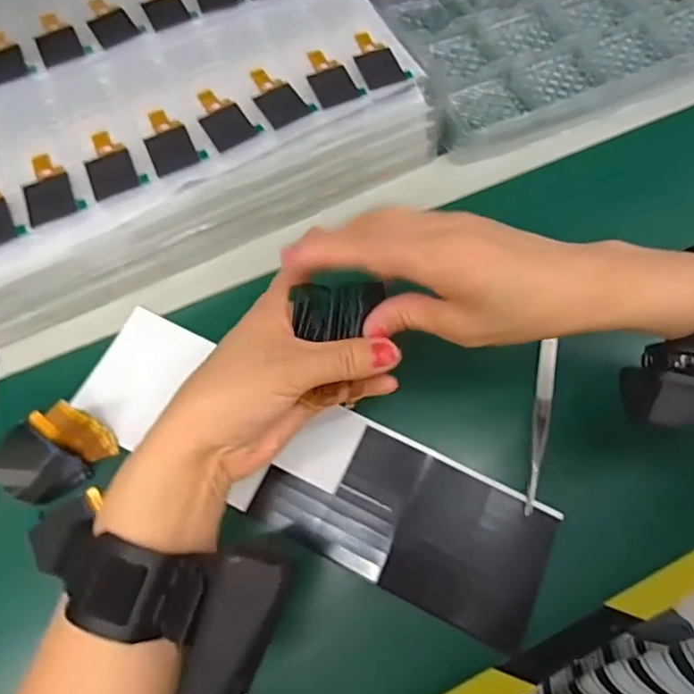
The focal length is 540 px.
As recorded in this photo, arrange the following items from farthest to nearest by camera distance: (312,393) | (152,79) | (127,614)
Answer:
(152,79)
(312,393)
(127,614)

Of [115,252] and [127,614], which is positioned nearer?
[127,614]

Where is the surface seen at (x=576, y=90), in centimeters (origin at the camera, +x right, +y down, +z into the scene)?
(19.4, -21.8, 42.5)

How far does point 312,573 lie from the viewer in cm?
38.3

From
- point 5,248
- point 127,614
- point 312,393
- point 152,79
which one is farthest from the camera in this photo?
point 152,79

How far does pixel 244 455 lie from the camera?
0.867 feet

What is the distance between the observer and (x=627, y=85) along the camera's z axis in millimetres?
426

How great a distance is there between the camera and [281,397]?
25.5cm

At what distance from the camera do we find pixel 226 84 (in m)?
0.354

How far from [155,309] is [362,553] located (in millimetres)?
215

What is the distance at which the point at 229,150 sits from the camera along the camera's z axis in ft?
1.119

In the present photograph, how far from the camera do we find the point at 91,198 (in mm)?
333

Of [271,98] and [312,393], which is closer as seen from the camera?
[312,393]

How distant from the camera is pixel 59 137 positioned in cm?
35.1

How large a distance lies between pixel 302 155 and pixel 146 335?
6.36 inches

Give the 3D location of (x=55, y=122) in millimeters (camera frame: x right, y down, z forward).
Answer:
(-189, -148, 356)

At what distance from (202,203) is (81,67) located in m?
0.134

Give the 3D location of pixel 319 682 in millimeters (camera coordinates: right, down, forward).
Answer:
(-15, 199, 349)

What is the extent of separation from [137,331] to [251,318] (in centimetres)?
14.5

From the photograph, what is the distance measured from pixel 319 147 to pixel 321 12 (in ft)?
0.369

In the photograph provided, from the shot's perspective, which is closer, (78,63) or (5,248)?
(5,248)

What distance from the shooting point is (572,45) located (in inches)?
17.22

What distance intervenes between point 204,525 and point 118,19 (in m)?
0.352
